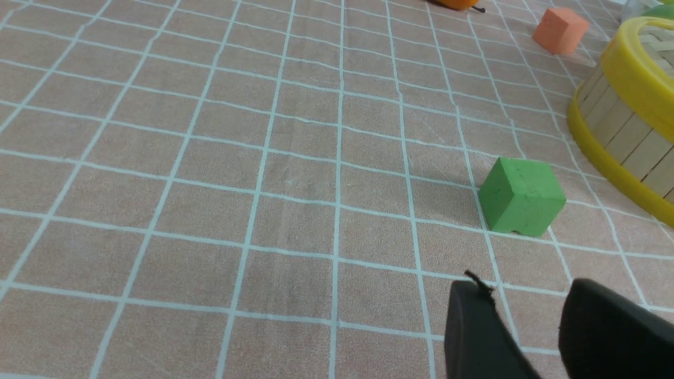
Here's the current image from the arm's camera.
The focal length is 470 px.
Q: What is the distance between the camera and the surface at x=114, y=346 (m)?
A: 0.199 metres
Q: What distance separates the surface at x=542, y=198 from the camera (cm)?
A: 27.0 centimetres
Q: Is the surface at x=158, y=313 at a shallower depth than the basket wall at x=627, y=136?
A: yes
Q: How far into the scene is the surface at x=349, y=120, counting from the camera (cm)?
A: 34.9 centimetres
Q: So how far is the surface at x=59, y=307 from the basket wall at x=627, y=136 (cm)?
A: 36.1 centimetres
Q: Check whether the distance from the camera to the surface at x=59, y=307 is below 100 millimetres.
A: no
